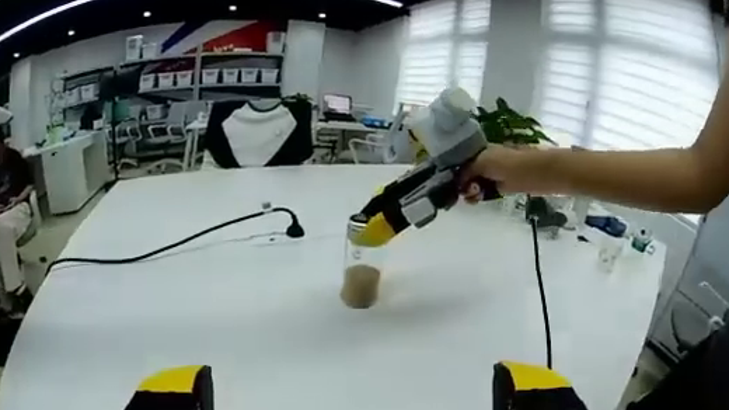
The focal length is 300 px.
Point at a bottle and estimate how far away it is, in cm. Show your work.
Location: (360, 289)
Opposite edges: (344, 259), (380, 263)
Span in pixels = sqrt((380 - 344)^2 + (263 - 259)^2) = 36 px
Actual span: about 4.8 cm
Depth = focal length * actual span / span in pixels = 300 * 4.8 / 36 = 40.0 cm
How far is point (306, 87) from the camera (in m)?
4.593
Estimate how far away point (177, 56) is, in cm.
346.2
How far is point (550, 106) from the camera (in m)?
1.931
